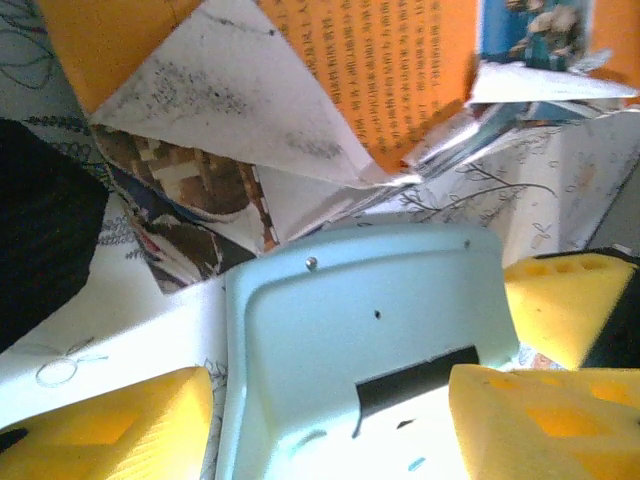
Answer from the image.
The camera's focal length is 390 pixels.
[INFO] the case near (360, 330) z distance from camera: 4.7 in
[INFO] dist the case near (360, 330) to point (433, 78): 3.0 in
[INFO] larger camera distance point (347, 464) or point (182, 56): Point (347, 464)
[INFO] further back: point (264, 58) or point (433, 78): Point (433, 78)
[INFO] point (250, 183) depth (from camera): 3.6 in
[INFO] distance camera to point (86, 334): 3.8 in
